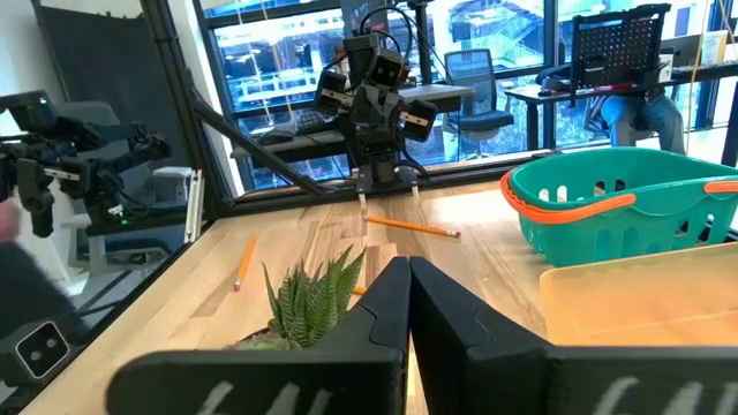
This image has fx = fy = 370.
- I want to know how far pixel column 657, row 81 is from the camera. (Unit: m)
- 2.099 meters
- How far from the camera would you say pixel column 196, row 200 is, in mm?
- 722 millimeters
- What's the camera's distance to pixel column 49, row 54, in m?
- 2.641 meters
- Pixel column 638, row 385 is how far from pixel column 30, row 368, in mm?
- 494 millimeters
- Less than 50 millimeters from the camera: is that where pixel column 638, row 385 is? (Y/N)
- Y
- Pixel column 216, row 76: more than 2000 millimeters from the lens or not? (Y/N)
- Y
